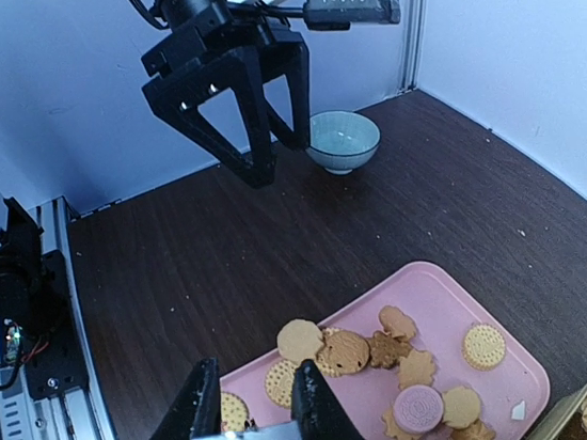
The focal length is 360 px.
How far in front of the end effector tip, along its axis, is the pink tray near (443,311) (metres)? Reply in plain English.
0.181 m more.
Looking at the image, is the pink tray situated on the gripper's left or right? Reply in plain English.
That's right.
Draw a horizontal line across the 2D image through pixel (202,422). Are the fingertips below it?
No.
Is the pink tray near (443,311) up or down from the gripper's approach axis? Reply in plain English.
You'd move down.
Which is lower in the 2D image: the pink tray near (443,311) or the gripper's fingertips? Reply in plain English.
In the 2D image, the gripper's fingertips appear lower than the pink tray near (443,311).
